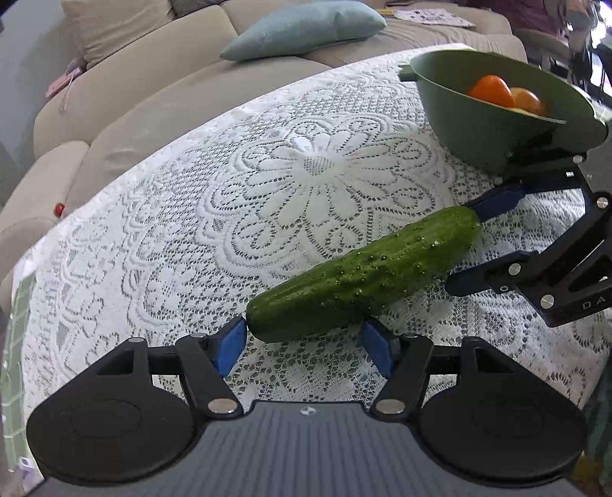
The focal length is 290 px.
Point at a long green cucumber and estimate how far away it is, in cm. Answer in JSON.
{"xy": [367, 273], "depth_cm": 14.2}
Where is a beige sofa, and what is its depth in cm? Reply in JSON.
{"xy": [160, 84], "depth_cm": 85.5}
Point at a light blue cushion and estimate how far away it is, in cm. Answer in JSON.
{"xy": [306, 27], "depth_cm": 56.4}
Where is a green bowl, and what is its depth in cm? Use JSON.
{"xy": [470, 126], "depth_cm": 17.7}
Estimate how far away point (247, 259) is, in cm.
21.9
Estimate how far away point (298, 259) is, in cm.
20.9
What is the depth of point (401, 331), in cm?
15.8
